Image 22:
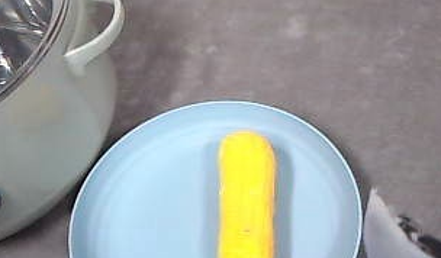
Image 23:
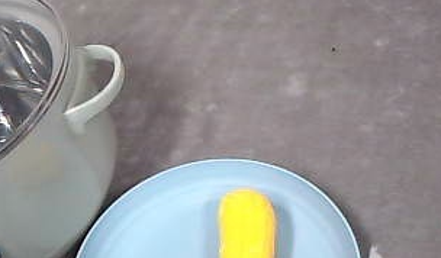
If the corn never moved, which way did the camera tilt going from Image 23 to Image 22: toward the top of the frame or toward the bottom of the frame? toward the bottom of the frame
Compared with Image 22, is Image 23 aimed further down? no
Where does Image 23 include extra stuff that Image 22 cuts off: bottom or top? top
